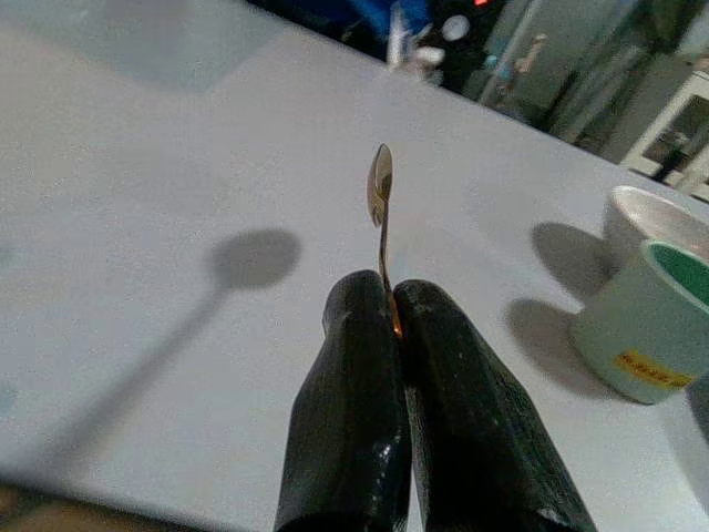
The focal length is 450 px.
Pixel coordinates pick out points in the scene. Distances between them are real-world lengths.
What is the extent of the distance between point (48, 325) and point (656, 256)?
1.098ft

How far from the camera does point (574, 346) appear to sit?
0.296 metres

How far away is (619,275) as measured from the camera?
0.282m

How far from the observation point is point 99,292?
0.203 meters

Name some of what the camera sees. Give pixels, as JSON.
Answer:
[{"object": "spoon", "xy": [379, 194]}]

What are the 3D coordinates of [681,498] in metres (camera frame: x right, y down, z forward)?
(0.171, 0.124, 0.234)

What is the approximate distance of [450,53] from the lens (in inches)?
37.69

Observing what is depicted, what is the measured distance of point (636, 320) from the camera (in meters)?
0.257

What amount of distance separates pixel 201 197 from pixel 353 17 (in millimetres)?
616

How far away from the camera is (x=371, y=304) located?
78 millimetres

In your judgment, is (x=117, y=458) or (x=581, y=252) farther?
(x=581, y=252)

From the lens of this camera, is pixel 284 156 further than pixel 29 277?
Yes

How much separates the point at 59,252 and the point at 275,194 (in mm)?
139

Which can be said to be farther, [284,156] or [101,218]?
[284,156]

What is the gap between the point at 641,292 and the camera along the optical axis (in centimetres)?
25.5

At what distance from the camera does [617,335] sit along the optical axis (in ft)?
0.878

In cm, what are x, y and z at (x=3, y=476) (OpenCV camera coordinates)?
(-11.4, 7.0, 14.5)
